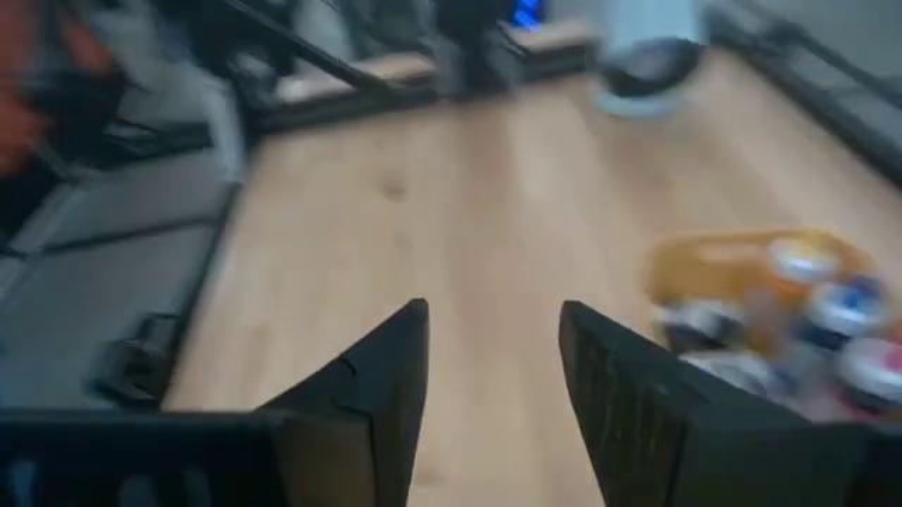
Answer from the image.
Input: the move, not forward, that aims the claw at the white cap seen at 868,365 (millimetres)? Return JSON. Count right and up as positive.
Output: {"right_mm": 217, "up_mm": -88}
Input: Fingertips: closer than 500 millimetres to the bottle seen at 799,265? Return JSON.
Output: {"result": true}
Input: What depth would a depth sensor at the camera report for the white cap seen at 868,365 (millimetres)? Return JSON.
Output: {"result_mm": 245}
